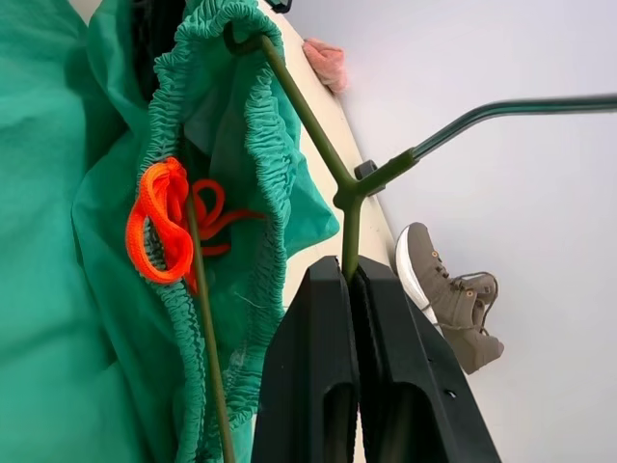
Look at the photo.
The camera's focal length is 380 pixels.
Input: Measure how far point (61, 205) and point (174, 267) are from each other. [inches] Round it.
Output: 3 in
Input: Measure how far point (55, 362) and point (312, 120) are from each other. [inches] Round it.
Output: 5 in
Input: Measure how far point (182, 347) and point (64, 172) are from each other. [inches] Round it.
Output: 4 in
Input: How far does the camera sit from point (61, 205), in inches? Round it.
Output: 6 in
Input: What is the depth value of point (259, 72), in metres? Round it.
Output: 0.13 m
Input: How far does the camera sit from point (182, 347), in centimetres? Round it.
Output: 13 cm
